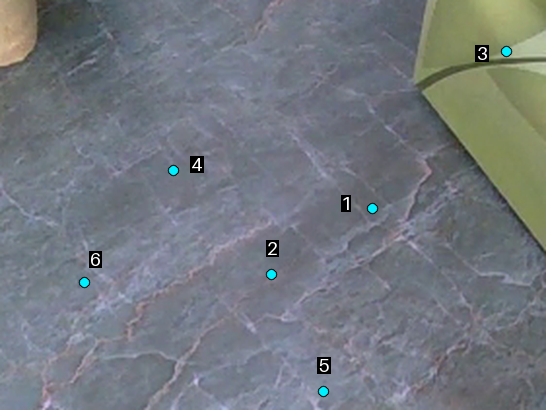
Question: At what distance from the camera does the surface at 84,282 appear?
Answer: Approximately 0.178 metres.

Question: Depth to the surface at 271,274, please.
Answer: Approximately 0.176 metres.

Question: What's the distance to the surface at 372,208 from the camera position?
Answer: Approximately 0.184 metres.

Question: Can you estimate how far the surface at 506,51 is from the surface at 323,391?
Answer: Approximately 0.079 metres.

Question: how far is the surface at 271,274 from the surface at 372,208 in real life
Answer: Approximately 0.029 metres.

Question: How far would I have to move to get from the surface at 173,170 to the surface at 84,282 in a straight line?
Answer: Approximately 0.034 metres.

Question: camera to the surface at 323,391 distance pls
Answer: Approximately 0.162 metres.

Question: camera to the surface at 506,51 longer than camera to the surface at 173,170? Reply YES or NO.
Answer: NO.

